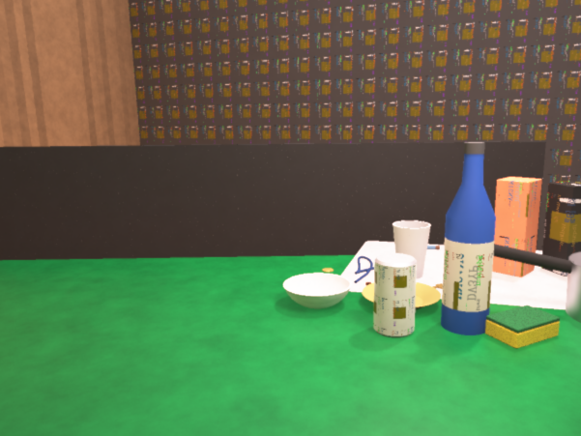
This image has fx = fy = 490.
Question: Which one is closer up, the box at pixel 516,220 or the bottle at pixel 468,250?
Answer: the bottle

Question: the camera and the bowl at pixel 317,287 more than 610mm apart?
Answer: yes

Question: Q: distance between the spot at 12,335 and the spot at 136,311 (mm)?
Answer: around 193mm

Question: For this image, determine the depth of the spot at 518,334. (in mm)
Answer: around 707mm

Question: Distance of the spot at 518,334 relative to the bottle at pixel 468,250 (mm)?
Answer: around 141mm

Question: How far off is the spot at 12,335 from whoever took this picture (mm)?
Answer: around 817mm

